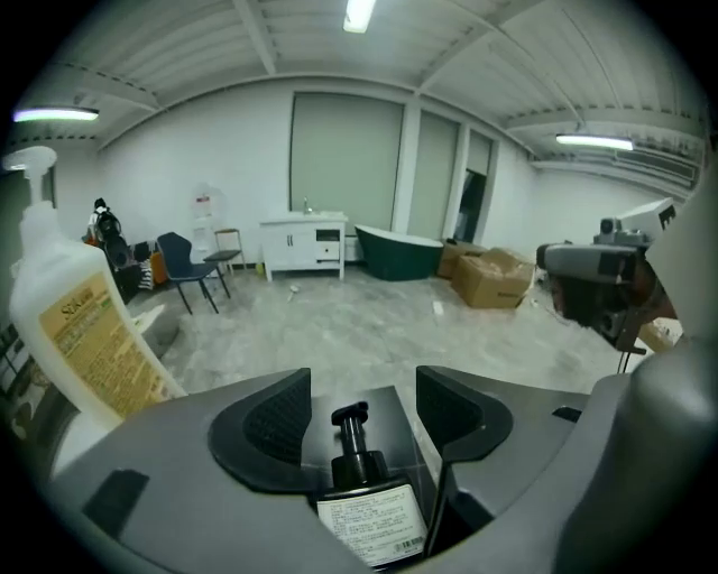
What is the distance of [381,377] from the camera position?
1.026 metres

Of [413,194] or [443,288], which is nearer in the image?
[443,288]

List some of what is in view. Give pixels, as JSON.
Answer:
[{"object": "white printed label", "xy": [375, 524]}]

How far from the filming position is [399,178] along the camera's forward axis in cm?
230.4

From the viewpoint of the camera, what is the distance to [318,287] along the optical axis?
1.996 m

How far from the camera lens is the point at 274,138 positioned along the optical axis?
1.669 metres

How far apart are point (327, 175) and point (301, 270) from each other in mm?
1435

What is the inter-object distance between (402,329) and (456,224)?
2.710 meters

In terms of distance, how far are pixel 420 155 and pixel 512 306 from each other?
2.576 m

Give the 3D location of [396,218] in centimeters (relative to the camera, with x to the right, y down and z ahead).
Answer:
(49.6, -108.2, 255.9)

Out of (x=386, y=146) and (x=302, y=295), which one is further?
(x=386, y=146)

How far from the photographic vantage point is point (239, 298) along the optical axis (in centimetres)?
164.4

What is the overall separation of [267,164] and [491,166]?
12.739ft

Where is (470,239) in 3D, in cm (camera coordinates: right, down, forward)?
(229.6, -102.3, 329.3)

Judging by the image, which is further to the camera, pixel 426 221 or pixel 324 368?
pixel 426 221

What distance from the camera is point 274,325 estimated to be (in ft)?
4.482

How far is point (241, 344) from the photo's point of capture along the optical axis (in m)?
1.127

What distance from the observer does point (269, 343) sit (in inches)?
46.54
